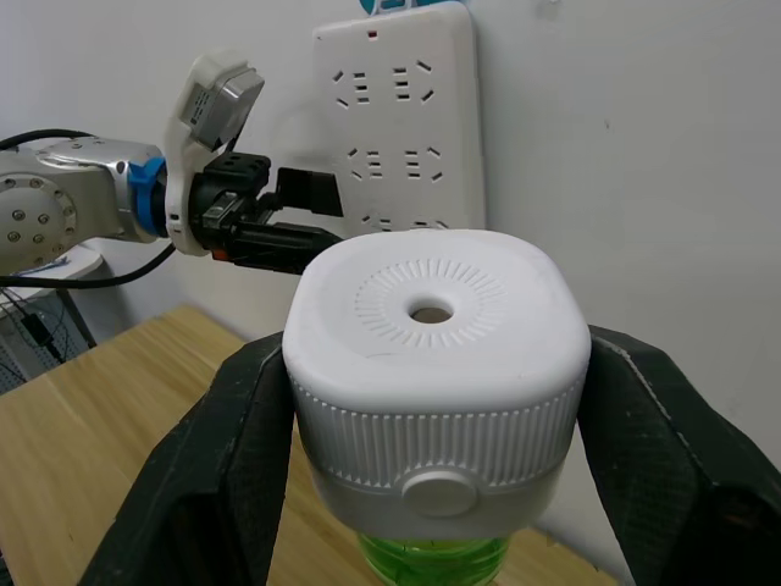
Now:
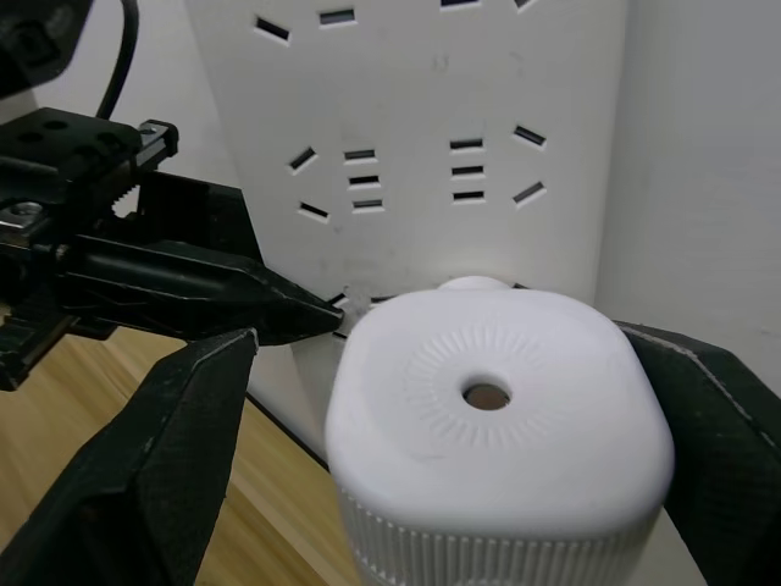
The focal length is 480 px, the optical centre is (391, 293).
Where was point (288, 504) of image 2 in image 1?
hidden
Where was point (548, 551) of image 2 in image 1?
on the gripper
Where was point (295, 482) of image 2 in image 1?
hidden
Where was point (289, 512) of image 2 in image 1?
hidden
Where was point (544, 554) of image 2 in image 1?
on the gripper
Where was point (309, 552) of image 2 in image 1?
hidden
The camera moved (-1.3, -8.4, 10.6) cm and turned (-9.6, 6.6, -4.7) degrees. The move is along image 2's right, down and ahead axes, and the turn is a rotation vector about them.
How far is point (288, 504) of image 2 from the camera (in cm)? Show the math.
Match in image 1: hidden, so can't triangulate
Depth by eye ~ 35.4 cm
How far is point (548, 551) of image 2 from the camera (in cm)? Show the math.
Match in image 1: it moves with the camera, so can't triangulate
Depth by eye ~ 6.6 cm
